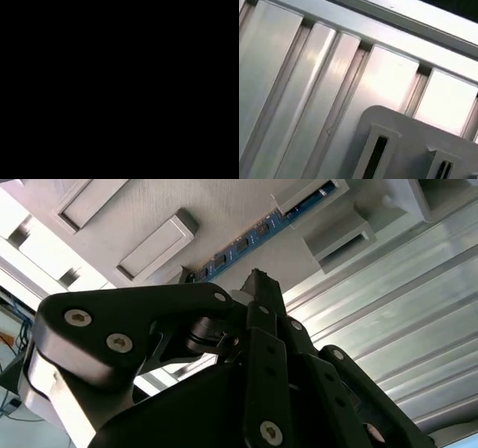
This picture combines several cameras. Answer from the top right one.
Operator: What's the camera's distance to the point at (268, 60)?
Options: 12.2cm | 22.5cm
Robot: 22.5cm
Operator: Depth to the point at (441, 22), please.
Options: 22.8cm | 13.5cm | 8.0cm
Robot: 22.8cm
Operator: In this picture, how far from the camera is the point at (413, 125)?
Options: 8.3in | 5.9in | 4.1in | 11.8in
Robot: 8.3in
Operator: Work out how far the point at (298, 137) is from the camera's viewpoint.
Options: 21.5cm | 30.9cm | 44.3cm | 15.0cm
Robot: 21.5cm
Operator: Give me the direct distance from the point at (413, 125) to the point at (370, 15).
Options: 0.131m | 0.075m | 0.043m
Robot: 0.075m
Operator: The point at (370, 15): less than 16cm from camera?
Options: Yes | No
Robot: No
